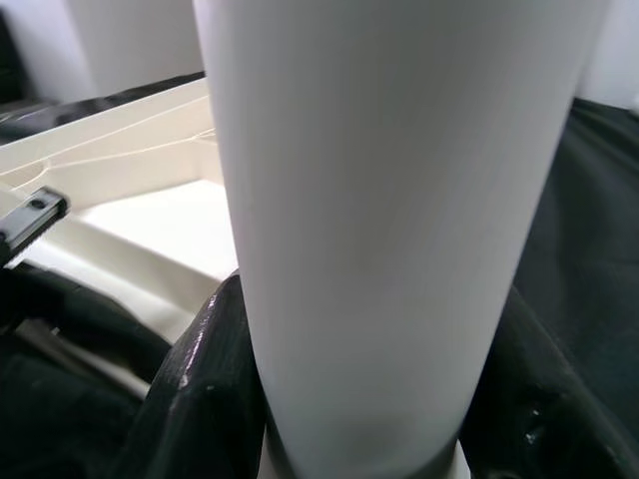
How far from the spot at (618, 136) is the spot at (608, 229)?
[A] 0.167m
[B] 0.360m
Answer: A
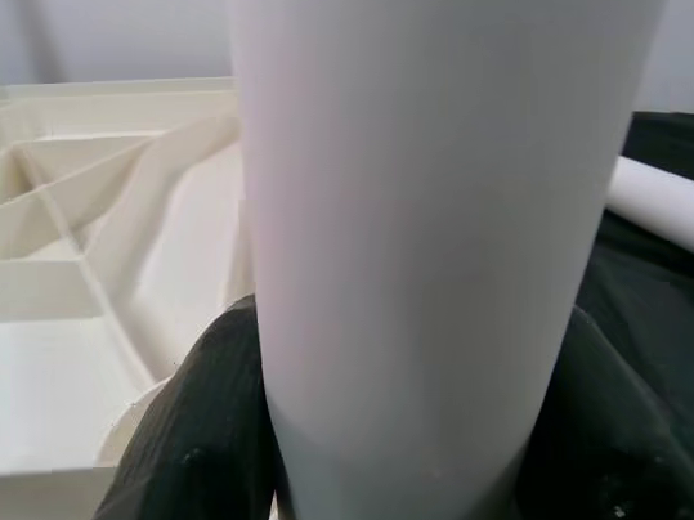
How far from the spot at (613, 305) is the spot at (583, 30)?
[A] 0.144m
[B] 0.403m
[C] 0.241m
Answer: C
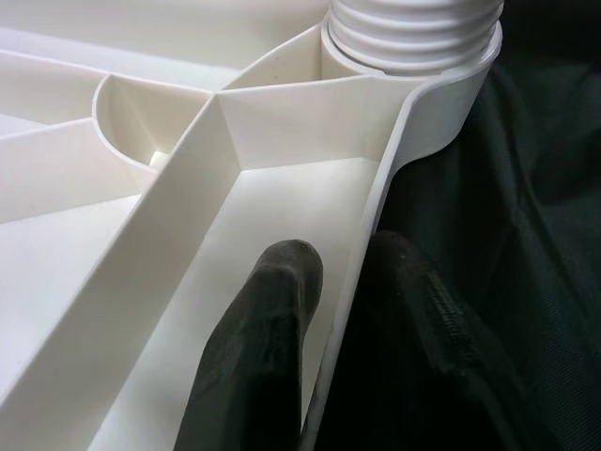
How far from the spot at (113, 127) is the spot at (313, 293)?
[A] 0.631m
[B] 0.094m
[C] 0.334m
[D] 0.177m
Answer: B
